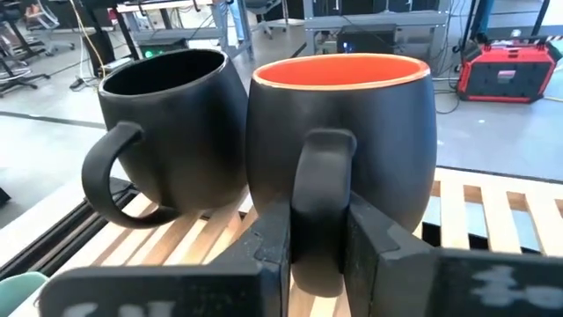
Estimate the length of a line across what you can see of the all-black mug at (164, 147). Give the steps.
Actual size ≈ 13.2 cm
Opposite edges: (164, 55), (164, 223)
Apparent size = 223 − 55 = 168 px
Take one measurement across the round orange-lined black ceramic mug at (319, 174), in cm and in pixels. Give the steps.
Actual size ≈ 8.7 cm
Opposite edges: (248, 177), (433, 171)
Apparent size = √((433 − 248)² + (177 − 171)²) = 185 px
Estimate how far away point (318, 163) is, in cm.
9.6
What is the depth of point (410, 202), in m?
0.125
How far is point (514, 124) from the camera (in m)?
1.935
